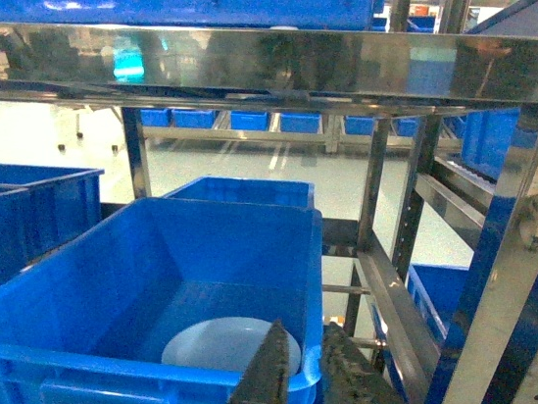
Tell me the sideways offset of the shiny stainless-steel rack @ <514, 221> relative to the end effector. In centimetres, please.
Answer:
right by 17.5
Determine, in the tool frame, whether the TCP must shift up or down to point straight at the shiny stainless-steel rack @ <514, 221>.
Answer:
down
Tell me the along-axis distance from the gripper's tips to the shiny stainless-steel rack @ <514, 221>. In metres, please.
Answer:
0.188
